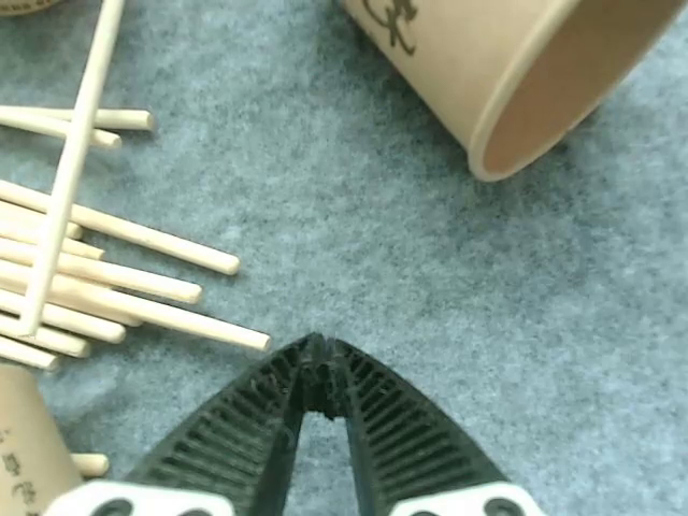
- In terms of depth, which comes first from the camera: pixel <206, 474> or pixel <358, 282>? Reply in plain English.
- Pixel <206, 474>, it seems.
- Looking at this photo, what's the depth of pixel <300, 326>? Reply in plain English.
- Maybe 14.1 cm.
- What's the distance to pixel <149, 154> from the camera position? Reply in plain English.
- That's 15.5 cm.
